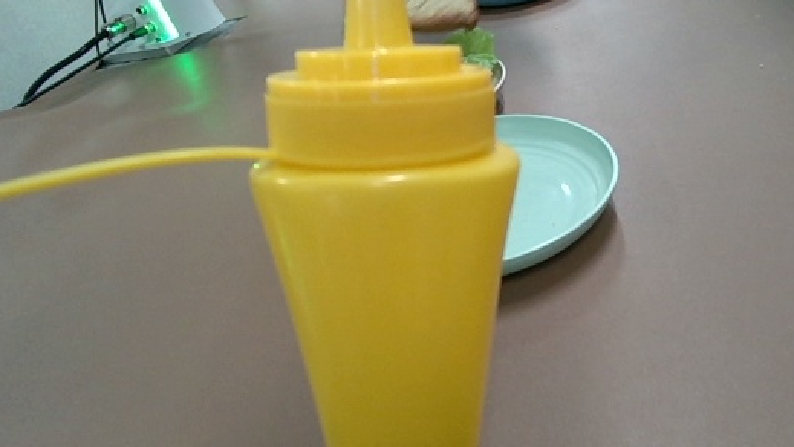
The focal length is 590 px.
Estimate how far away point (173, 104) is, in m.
0.771
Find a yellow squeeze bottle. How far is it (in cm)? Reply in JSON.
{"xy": [384, 189], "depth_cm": 8.6}
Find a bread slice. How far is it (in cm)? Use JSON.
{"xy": [442, 3], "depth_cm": 58.9}
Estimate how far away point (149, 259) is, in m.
0.459
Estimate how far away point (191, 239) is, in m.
0.473
